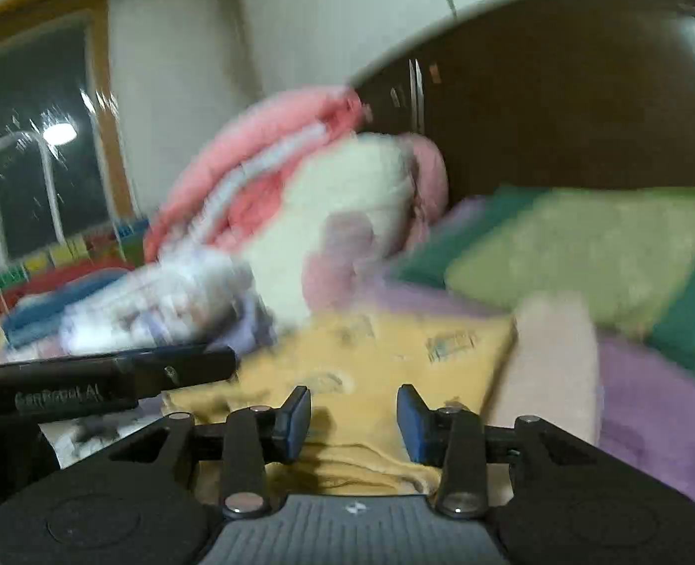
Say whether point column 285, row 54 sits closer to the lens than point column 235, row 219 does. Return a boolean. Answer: false
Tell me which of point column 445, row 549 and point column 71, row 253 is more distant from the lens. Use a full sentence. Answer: For point column 445, row 549 versus point column 71, row 253, the deeper object is point column 71, row 253.
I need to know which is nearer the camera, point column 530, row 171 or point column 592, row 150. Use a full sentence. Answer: Of point column 530, row 171 and point column 592, row 150, nearest the camera position is point column 592, row 150.
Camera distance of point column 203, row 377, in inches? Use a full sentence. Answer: The camera sees point column 203, row 377 at a depth of 8.7 inches.
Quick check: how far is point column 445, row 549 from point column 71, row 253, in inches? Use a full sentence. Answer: A string stretched from point column 445, row 549 to point column 71, row 253 would measure 70.2 inches.
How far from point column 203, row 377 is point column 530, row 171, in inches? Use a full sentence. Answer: The distance of point column 530, row 171 from point column 203, row 377 is about 20.7 inches.
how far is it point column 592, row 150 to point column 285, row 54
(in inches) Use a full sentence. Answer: The 3D distance between point column 592, row 150 and point column 285, row 54 comes to 54.2 inches.
